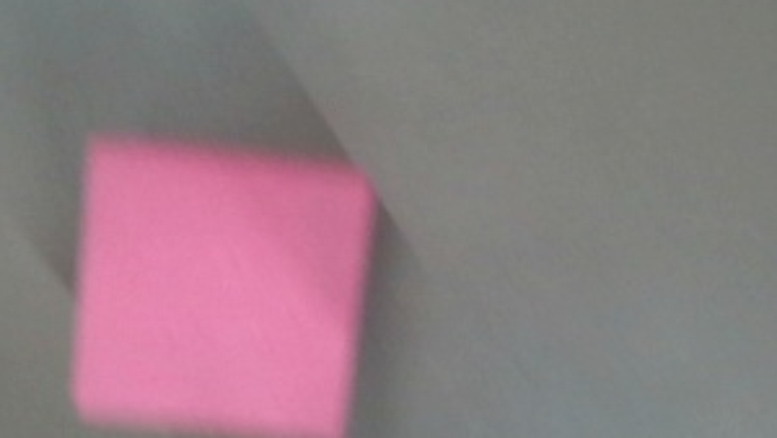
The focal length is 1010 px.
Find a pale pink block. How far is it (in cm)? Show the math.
Location: (224, 260)
Edge pixels: (78, 276), (361, 308)
Size in pixels = sqrt((361 - 78)^2 + (308 - 276)^2) = 285 px
True size: about 6.2 cm
Depth = focal length * true size / size in pixels = 1010 * 6.2 / 285 = 22.0 cm
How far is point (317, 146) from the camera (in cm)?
27.2
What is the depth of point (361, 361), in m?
0.285
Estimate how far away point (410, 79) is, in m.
0.270
